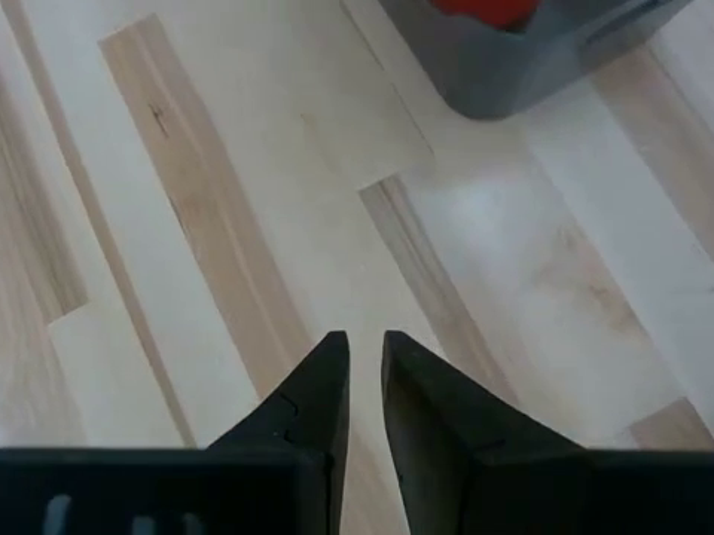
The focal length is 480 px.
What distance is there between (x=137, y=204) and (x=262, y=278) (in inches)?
3.19

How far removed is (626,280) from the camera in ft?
0.774

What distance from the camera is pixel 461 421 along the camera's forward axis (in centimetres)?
6.7

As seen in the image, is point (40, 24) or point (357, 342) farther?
point (40, 24)

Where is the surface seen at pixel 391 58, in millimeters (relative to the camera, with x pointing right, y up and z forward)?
(18, 112, 260)

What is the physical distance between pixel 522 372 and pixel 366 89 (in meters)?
0.163

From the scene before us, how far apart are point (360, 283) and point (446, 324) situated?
0.046 meters

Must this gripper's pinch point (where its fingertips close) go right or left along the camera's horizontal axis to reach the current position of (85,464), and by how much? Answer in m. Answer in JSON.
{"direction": "left", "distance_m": 0.021}

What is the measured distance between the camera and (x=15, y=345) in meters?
0.238

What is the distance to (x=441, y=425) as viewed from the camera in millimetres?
69

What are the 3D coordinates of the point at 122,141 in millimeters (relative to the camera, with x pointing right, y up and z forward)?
(-130, 70, 257)

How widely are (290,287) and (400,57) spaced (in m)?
0.137

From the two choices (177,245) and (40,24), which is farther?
(40,24)

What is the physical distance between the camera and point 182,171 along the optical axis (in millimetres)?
253

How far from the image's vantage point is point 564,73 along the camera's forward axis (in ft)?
0.751

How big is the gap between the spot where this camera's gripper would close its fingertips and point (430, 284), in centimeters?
13.3

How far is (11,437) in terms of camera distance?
22.9 cm

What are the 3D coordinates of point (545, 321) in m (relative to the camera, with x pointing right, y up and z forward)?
(0.088, -0.026, 0.234)

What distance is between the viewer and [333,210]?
0.246m

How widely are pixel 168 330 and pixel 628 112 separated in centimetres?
25.6

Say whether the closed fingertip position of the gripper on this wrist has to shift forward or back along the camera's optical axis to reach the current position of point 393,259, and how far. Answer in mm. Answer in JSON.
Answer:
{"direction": "forward", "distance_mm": 131}

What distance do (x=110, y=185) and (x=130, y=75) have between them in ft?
0.217

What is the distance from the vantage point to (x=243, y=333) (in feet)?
0.775

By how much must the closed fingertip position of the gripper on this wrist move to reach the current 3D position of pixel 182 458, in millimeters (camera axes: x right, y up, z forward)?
(-14, 5, -76)

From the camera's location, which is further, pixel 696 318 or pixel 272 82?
pixel 272 82
